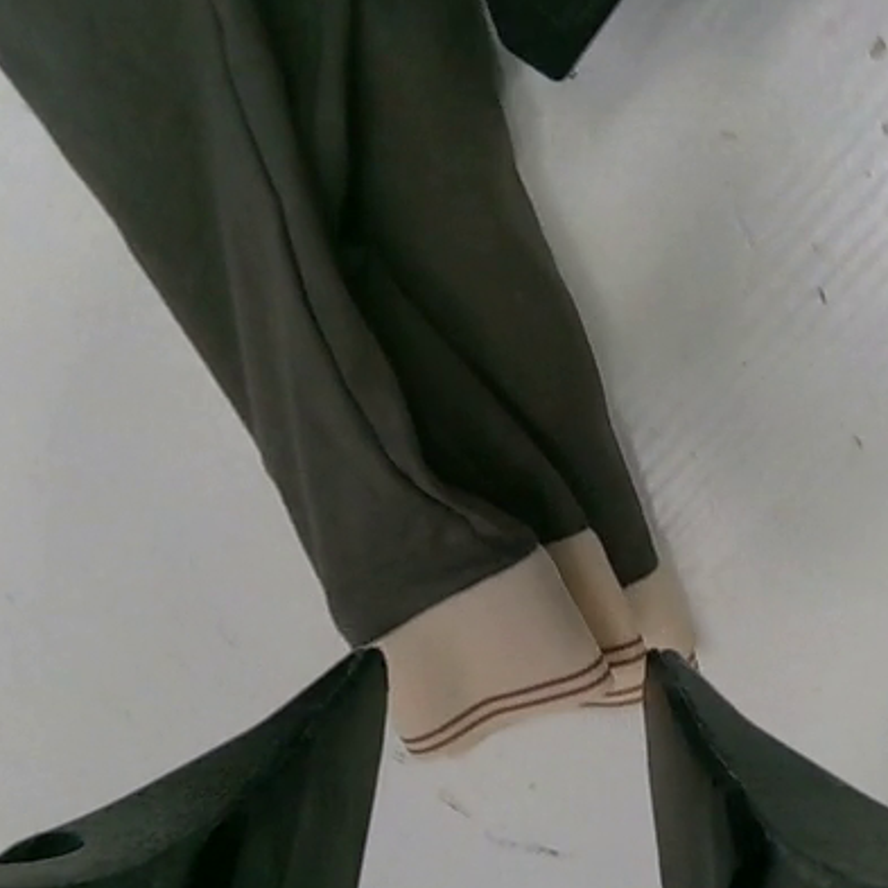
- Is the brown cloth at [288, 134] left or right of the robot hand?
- Left.
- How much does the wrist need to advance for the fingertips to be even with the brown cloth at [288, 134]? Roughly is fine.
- 0.08 m.
